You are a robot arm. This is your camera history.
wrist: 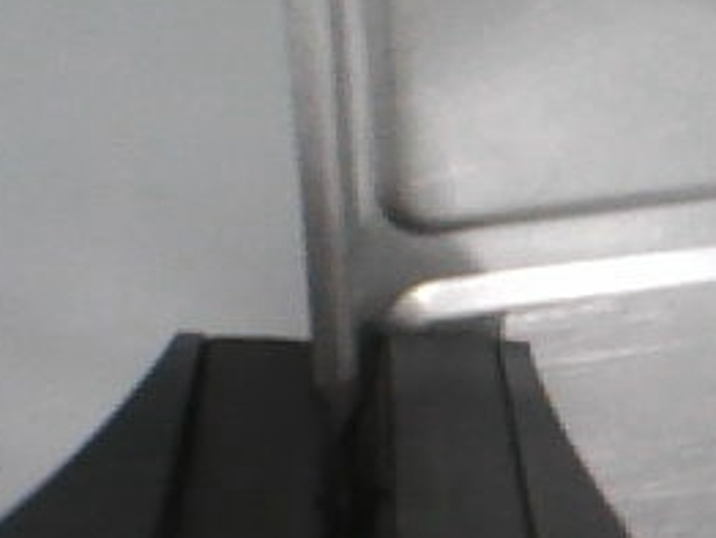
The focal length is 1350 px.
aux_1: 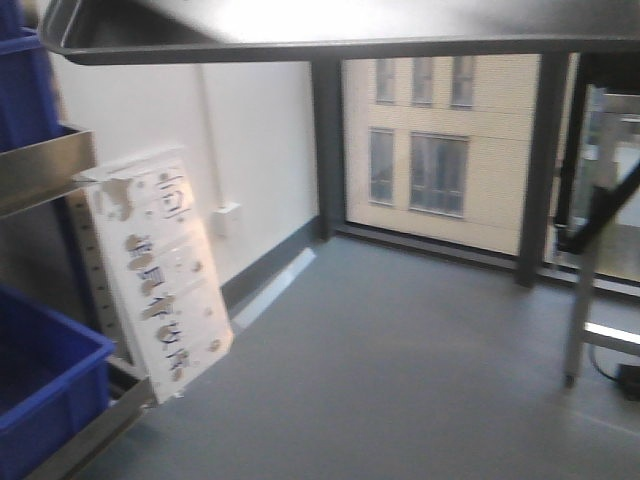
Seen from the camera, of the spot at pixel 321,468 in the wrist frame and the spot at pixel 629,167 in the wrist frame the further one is the spot at pixel 629,167 in the wrist frame.
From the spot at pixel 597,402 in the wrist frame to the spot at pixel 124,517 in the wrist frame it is 0.07 meters.
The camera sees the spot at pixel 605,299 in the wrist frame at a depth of 0.13 meters.
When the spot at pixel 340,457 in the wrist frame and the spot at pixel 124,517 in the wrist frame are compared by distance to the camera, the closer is the spot at pixel 124,517 in the wrist frame.
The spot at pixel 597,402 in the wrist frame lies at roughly 0.14 meters from the camera.
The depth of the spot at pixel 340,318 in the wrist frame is 0.12 meters.
